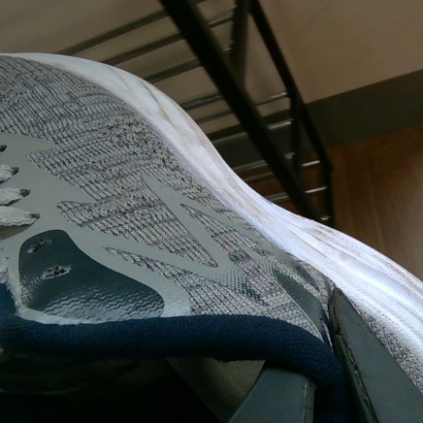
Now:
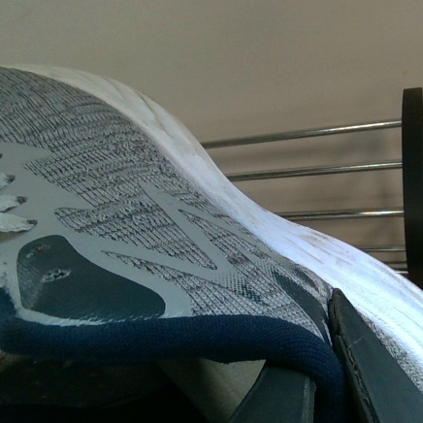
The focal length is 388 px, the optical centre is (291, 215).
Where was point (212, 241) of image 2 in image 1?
moved
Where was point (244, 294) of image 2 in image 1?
moved
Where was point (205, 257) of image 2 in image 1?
moved
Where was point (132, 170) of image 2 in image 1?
moved
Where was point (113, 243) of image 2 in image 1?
moved
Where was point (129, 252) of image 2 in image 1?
moved
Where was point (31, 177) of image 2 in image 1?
moved
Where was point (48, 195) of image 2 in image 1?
moved
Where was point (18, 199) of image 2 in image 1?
moved
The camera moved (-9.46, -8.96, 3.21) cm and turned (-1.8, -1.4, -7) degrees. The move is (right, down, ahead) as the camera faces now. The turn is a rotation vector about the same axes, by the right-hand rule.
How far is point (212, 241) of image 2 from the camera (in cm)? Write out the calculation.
Same point in image 1: it moved, so can't triangulate
Depth by eye: about 9.5 cm
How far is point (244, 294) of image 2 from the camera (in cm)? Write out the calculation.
Same point in image 1: it moved, so can't triangulate
Depth by eye: about 7.6 cm
